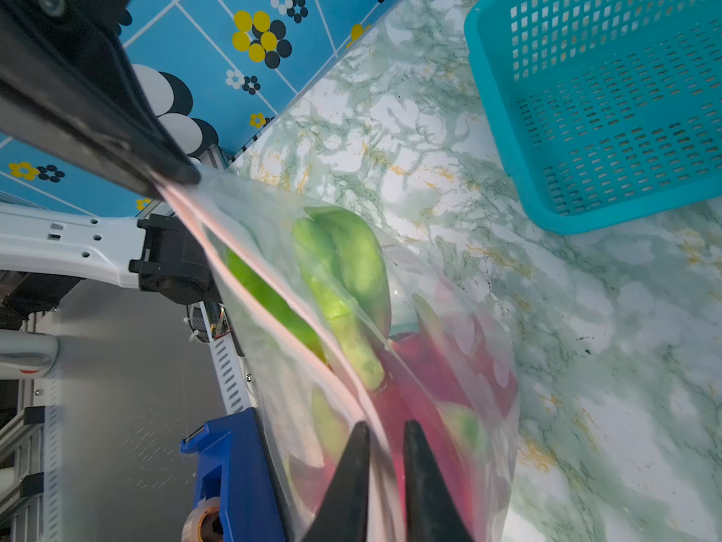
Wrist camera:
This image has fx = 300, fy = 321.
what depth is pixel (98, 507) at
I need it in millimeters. 459 millimeters.
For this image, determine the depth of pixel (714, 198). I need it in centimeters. 26.2 centimeters.
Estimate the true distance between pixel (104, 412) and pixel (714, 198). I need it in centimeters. 82.6 centimeters.
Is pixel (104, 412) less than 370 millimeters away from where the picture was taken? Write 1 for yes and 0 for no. 0
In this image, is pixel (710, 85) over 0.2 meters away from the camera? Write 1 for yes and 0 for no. 1
